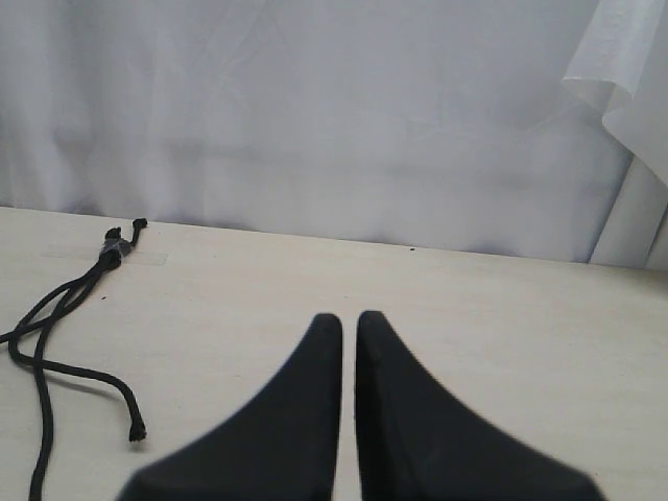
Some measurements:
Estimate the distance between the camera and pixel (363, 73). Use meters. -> The depth at pixel (363, 73) is 0.667 meters.
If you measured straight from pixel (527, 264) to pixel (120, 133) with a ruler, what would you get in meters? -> The straight-line distance between pixel (527, 264) and pixel (120, 133) is 0.599 meters.
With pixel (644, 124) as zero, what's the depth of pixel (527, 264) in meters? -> The camera's distance to pixel (527, 264) is greater than its distance to pixel (644, 124) by 0.108 meters.
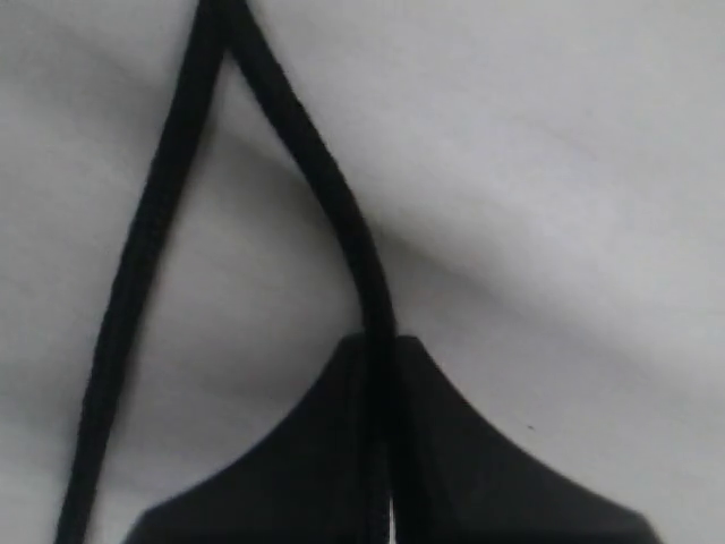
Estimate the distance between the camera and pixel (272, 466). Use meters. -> The depth at pixel (272, 466) is 0.067 meters.
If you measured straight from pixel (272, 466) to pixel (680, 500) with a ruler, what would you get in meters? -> The straight-line distance between pixel (272, 466) and pixel (680, 500) is 0.146 meters.
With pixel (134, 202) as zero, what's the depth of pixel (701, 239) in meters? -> The camera's distance to pixel (701, 239) is greater than its distance to pixel (134, 202) by 0.023 meters.
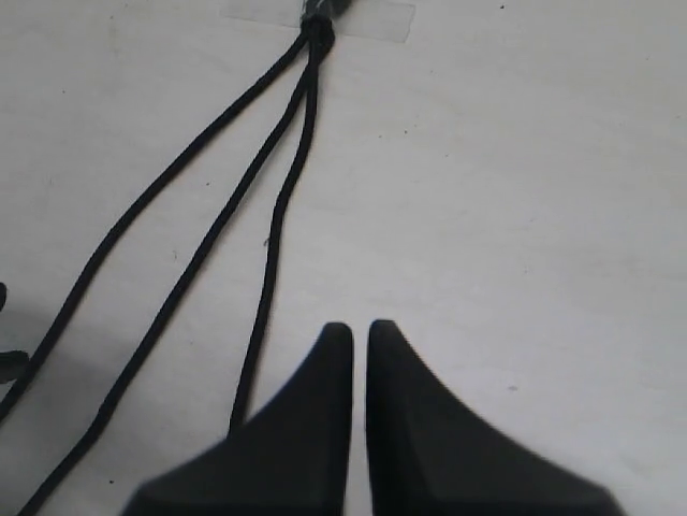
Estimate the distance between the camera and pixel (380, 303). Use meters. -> The depth at pixel (380, 303) is 0.295 meters.
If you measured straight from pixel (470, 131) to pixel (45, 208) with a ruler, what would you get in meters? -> The straight-line distance between pixel (470, 131) and pixel (45, 208) is 0.287 meters.
